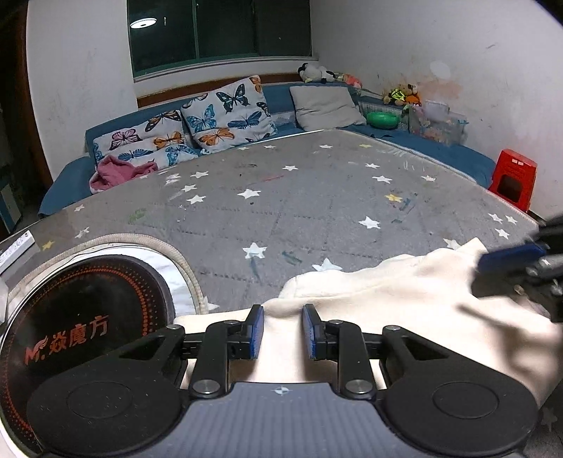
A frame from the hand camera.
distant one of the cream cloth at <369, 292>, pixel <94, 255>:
pixel <94, 255>
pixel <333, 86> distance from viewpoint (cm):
194
